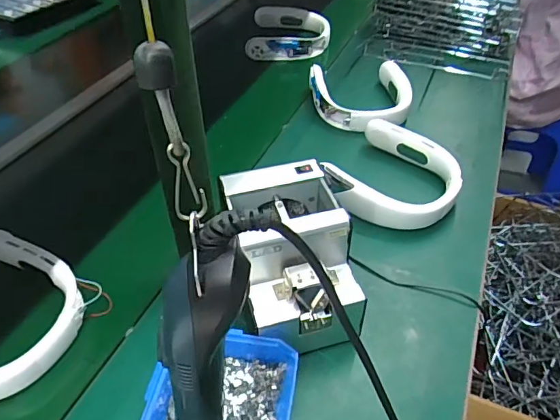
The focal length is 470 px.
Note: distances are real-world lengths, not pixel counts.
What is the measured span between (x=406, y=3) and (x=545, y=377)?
100.4 centimetres

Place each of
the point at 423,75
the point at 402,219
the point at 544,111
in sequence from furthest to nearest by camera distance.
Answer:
the point at 544,111 > the point at 423,75 > the point at 402,219

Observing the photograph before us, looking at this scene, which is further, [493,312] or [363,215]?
[493,312]

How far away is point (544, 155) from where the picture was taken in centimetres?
214.1

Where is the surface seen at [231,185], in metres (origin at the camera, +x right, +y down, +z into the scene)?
(-0.057, -0.029, 0.552)

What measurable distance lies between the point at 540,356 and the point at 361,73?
32.35 inches

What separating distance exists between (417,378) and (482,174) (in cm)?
42.0

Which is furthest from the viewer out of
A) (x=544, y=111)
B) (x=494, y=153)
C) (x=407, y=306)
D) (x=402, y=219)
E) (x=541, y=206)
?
(x=544, y=111)

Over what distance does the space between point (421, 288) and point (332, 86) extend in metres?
0.627

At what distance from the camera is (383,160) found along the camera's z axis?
0.864 meters

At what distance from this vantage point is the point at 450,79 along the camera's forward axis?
3.517 ft

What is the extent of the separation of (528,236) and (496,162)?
0.590m

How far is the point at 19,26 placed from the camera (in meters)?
1.317

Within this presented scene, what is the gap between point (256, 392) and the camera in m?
0.502

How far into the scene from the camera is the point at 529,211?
4.577ft

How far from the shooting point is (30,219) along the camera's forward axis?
54.18 inches

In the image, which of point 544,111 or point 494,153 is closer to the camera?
point 494,153

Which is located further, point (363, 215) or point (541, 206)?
point (541, 206)

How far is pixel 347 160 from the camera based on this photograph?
874mm

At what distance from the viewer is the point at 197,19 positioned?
1.495m

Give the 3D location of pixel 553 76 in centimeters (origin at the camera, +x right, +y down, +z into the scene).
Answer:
(85.0, -41.4, 144.8)

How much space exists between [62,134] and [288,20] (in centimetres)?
73.8

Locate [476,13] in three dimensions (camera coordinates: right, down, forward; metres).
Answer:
(0.488, -0.487, 1.163)
